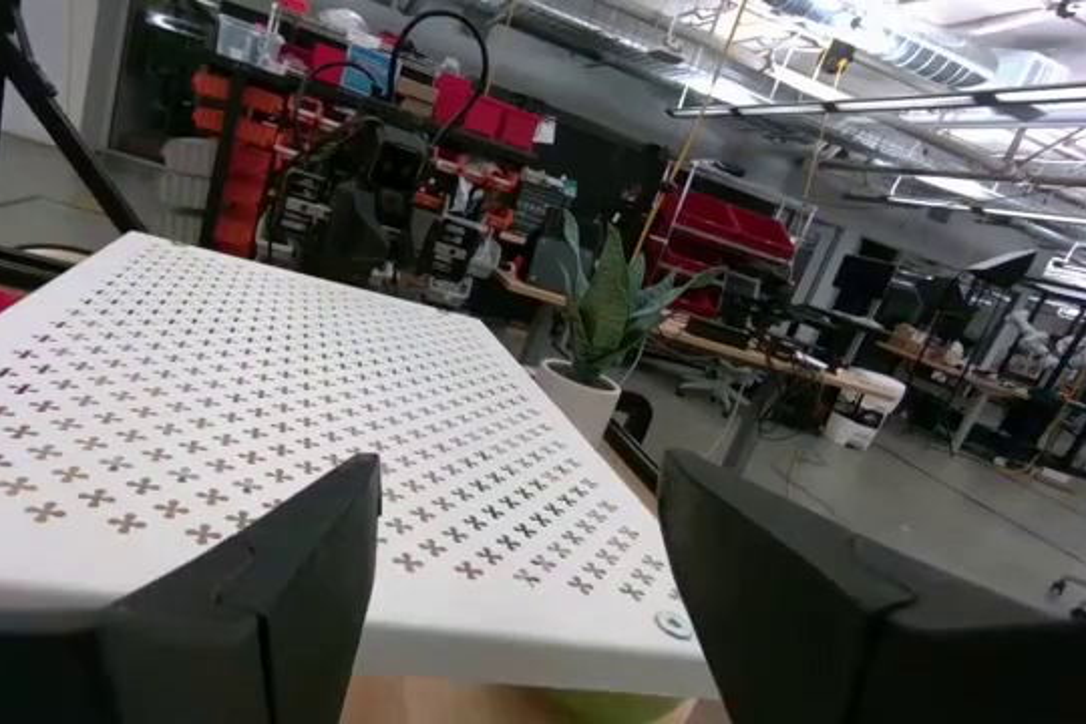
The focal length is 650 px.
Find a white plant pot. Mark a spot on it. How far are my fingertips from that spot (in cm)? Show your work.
Where the fingertips would meet: pixel (514, 474), depth ≈ 10.9 cm
White plant pot: pixel (584, 403), depth ≈ 69.4 cm
Ahead = object depth − fingertip depth = 69.4 − 10.9 = 58.5 cm
Right of the fingertips ≈ 13.1 cm
Down from the fingertips ≈ 2.3 cm
Distance = √(ahead² + right² + down²) = √(58.5² + 13.1² + 2.3²) = 60.0 cm
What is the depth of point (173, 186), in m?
2.797
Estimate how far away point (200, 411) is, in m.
0.200
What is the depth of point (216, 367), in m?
0.234
